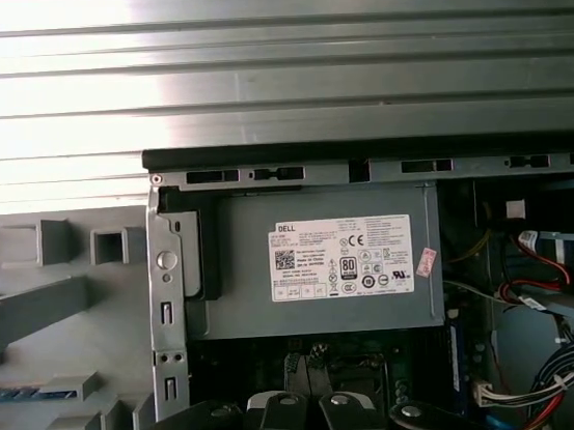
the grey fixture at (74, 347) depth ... 363 millimeters.
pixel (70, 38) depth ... 376 millimeters.
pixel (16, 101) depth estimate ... 373 millimeters.
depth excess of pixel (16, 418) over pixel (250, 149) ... 150 millimeters.
